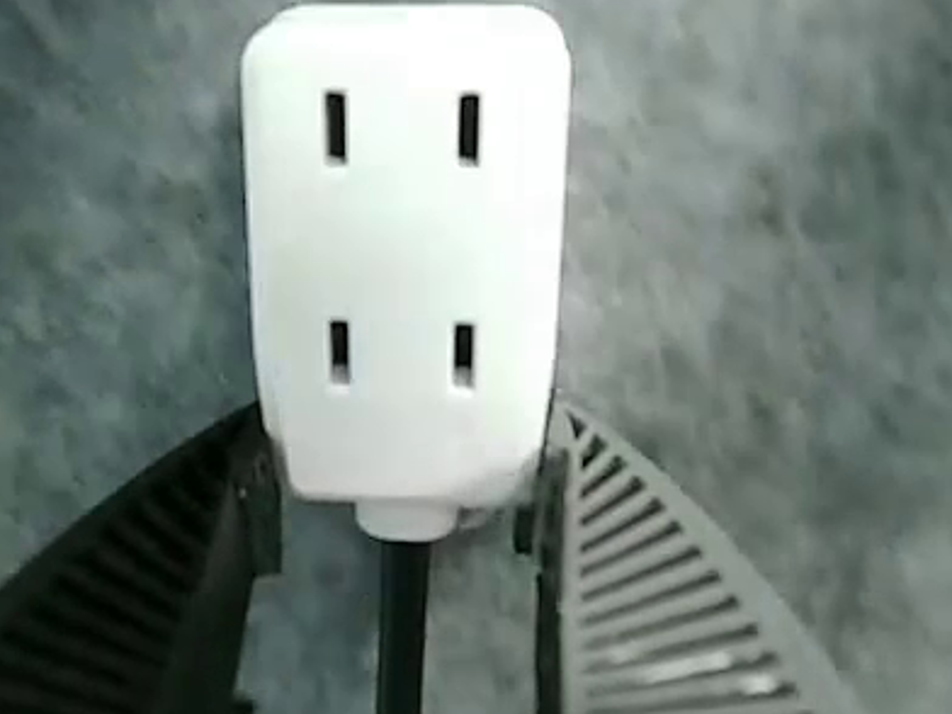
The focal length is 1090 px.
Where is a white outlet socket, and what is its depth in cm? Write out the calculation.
Location: (406, 246)
Edge pixels: (405, 6), (405, 540)
Span in pixels = 540 - 6 = 534 px
True span ≈ 5.6 cm
Distance = focal length * true span / span in pixels = 1090 * 5.6 / 534 = 11.4 cm
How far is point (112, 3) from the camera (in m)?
0.117
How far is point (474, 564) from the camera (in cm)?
12.9
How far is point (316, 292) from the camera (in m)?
0.111
